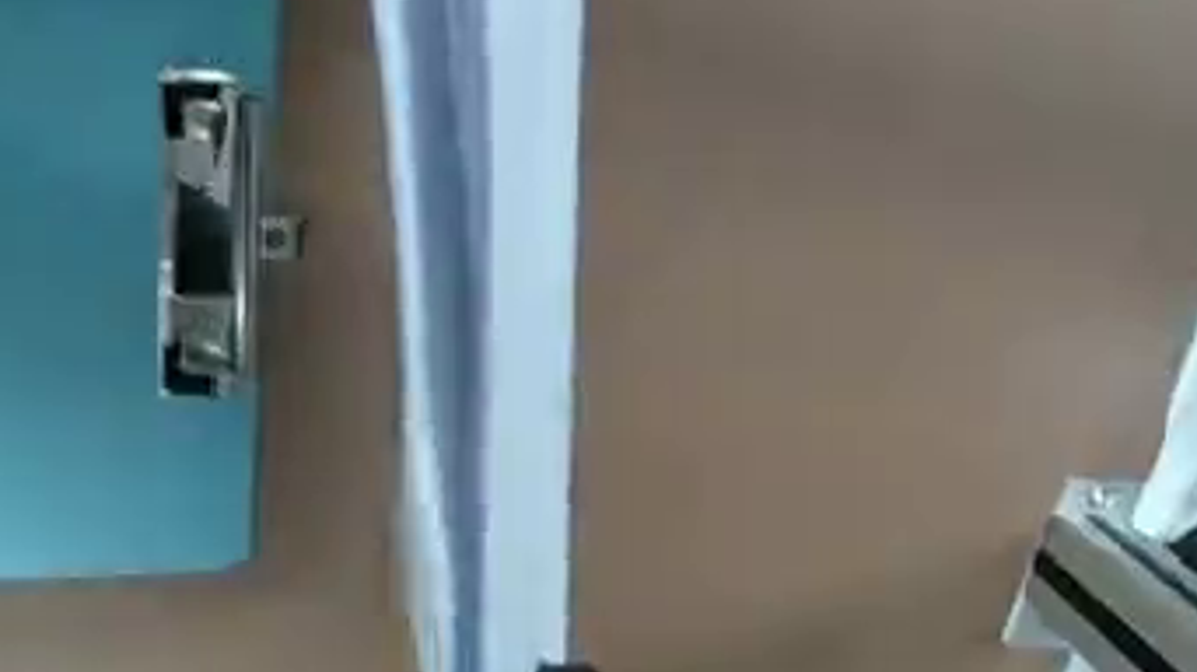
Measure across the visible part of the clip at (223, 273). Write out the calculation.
Actual size ≈ 9.8 cm
Endpoints: (221, 397), (227, 75)
Size in the image = √((227 − 221)² + (397 − 75)²) = 322 px
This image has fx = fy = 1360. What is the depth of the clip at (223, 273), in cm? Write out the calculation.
Distance from the camera = focal length × actual size / size in the image = 1360 × 9.8 / 322 = 41.4 cm
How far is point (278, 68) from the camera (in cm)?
39.0
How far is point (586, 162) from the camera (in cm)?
42.7
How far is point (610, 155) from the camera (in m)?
0.429
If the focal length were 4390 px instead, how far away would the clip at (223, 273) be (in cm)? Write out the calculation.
Distance from the camera = focal length × actual size / size in the image = 4390 × 9.8 / 322 = 133.6 cm
